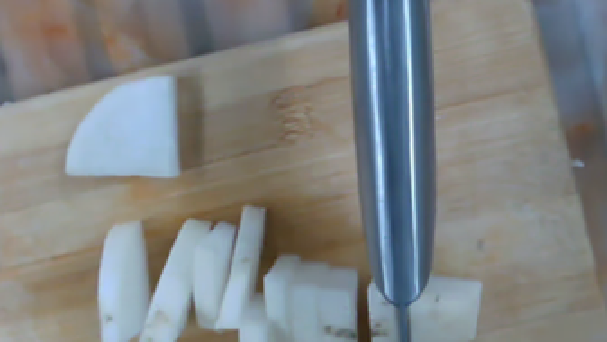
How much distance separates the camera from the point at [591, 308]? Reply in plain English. About 28.0 cm.
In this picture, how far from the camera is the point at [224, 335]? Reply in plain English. Its depth is about 30.5 cm.
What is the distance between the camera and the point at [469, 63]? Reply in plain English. 28.1 cm.
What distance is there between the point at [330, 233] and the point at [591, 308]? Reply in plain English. Straight line: 9.7 cm.
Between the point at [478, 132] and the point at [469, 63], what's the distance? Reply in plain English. Around 2.4 cm, point to point.
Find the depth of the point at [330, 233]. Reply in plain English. That's 29.5 cm.
